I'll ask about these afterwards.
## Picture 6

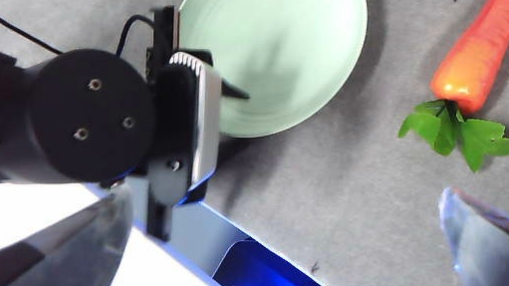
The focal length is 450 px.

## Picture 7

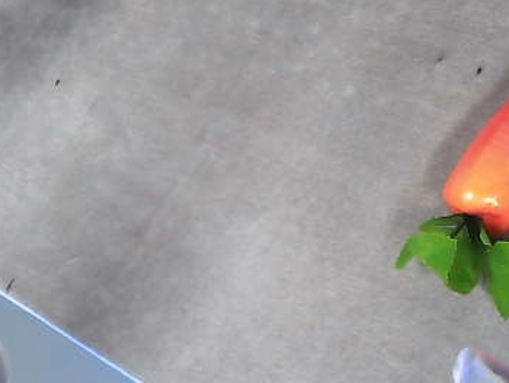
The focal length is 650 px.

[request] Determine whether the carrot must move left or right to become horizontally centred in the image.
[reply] left
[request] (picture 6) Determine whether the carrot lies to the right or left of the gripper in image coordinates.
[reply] right
